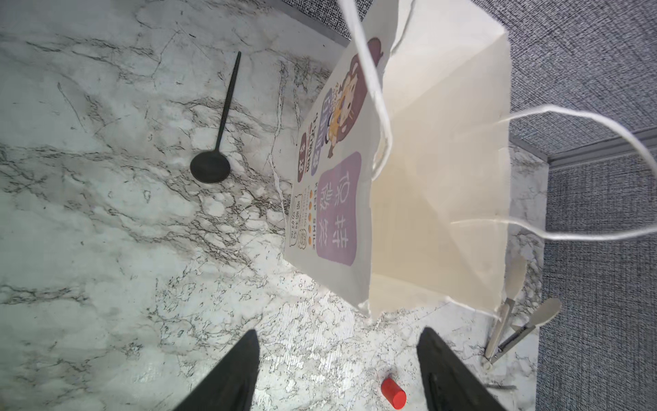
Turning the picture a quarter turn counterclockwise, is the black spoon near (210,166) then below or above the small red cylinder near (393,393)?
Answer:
Below
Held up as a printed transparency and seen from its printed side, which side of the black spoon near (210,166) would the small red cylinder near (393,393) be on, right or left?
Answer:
Right
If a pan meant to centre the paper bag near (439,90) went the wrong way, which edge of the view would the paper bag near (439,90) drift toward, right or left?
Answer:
Right
